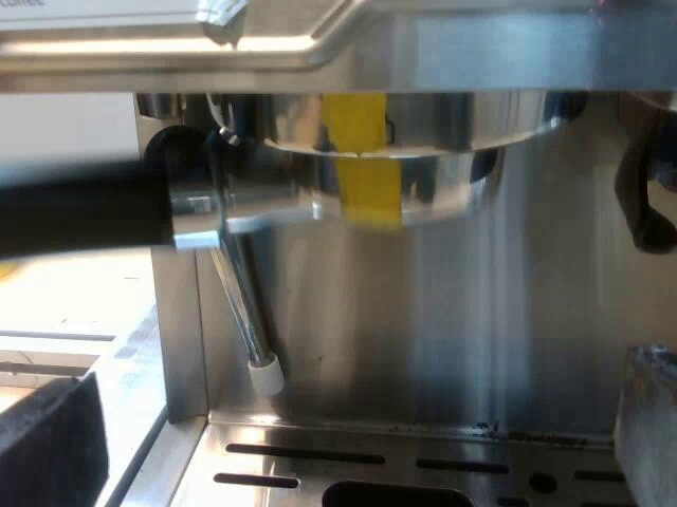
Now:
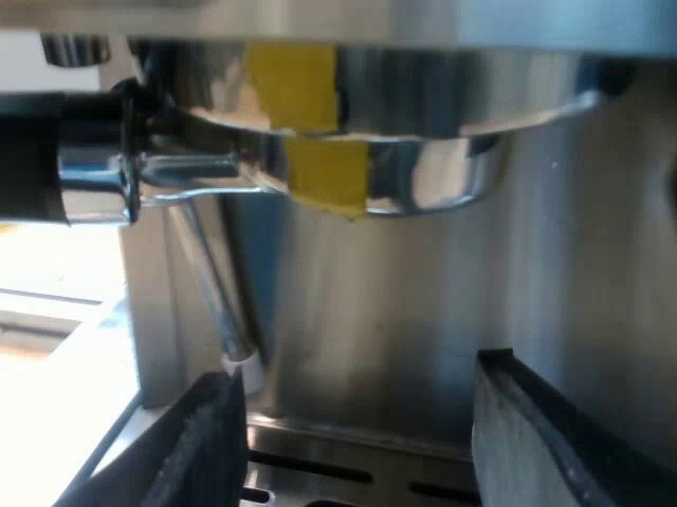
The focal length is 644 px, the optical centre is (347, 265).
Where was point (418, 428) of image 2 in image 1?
[416, 416]
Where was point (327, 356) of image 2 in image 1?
[336, 359]
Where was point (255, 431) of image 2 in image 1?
[270, 430]
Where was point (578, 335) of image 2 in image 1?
[543, 324]
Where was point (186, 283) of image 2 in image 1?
[211, 304]
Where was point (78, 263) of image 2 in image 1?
[73, 306]
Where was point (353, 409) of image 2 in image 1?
[359, 405]
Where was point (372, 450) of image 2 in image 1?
[379, 438]
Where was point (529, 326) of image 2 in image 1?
[504, 320]
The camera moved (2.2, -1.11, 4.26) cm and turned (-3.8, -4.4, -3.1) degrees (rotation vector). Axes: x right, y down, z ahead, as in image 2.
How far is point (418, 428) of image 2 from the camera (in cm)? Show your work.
Same point in image 1: (416, 416)
Lens distortion: small
With the camera's turn undone = (416, 416) rotated by (3.8, 4.4, 3.1) degrees = (458, 378)
Disparity in y = 378 - 428 = -50 px
Pixels from centre = 378 - 265 = 113 px
Depth = (focal length * move down - pixels from centre * move ahead) / disparity = (644 * (-1.11) - 113 * 4.26) / (-50) = (-714.84 - 481.38) / (-50) = -1196.22 / (-50) = 23.9 cm
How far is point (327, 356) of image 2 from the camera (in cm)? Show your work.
Same point in image 1: (336, 359)
Lens distortion: small
With the camera's turn undone = (336, 359) rotated by (3.8, 4.4, 3.1) degrees = (382, 316)
Disparity in x = 382 - 327 = 55 px
Pixels from centre = 382 - 347 = 35 px
Depth = (focal length * move right - pixels from centre * move ahead) / disparity = (644 * 2.2 - 35 * 4.26) / 55 = (1416.8 - 149.1) / 55 = 1267.7 / 55 = 23.0 cm
